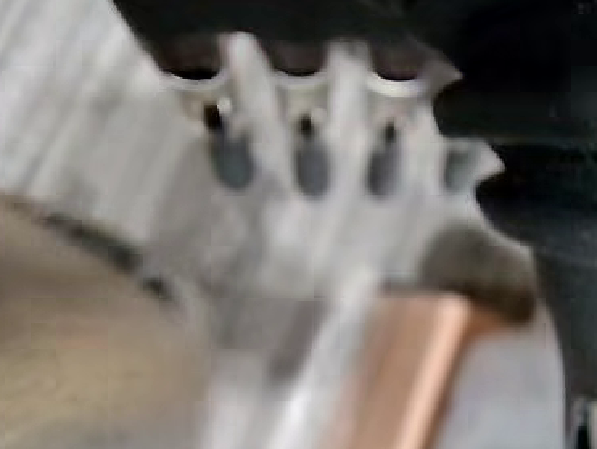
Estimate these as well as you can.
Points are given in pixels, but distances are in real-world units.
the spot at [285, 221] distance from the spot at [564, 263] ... 21.9 inches
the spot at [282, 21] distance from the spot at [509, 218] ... 2.4 inches
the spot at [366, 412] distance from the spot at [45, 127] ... 18.0 inches
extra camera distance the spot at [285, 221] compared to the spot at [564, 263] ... 21.8 inches
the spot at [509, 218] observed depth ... 2.7 inches
